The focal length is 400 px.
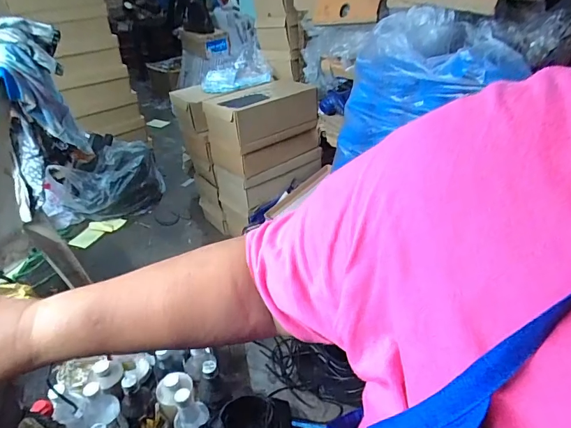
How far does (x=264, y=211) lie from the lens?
125.0 cm

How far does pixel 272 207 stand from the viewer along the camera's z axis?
126.1 centimetres

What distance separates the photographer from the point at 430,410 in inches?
7.80

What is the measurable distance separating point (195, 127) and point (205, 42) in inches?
48.78

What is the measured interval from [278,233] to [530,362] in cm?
20.0

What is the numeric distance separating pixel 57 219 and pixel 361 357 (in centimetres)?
160.7

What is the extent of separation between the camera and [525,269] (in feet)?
0.561

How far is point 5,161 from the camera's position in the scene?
2.624ft

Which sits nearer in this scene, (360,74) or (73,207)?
(360,74)

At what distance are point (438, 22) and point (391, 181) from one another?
744mm

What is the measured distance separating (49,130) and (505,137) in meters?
0.871

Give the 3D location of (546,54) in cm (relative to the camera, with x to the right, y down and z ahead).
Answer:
(52.6, -32.2, 80.5)

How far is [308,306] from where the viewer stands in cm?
28.6

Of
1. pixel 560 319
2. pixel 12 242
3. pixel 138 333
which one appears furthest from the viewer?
pixel 12 242

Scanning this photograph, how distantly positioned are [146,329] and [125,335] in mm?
17

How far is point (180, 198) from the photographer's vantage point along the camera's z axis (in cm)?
171.5

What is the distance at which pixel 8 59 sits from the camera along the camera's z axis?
70.1cm

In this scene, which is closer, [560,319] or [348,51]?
[560,319]

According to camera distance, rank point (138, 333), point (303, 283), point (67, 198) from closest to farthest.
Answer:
point (303, 283) < point (138, 333) < point (67, 198)

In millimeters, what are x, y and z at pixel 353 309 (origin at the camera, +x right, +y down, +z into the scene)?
(41, 57, 241)

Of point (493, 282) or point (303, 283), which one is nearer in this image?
point (493, 282)

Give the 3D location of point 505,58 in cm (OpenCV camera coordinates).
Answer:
(37.9, -26.8, 69.0)

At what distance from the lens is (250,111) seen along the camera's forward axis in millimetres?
1104
